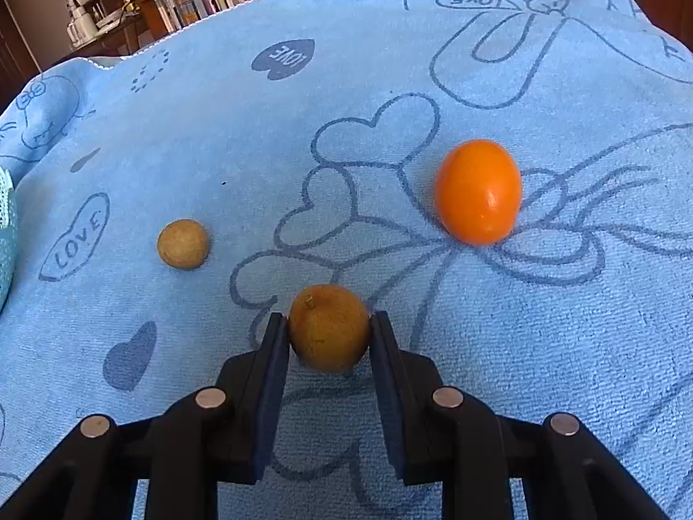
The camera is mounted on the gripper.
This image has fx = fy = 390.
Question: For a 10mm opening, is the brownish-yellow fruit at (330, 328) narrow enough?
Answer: No

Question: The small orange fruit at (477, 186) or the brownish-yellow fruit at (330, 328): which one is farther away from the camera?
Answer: The small orange fruit

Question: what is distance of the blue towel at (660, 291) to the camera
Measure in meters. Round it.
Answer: 0.11m

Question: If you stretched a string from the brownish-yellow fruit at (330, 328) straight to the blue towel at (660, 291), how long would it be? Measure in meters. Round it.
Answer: 0.13m

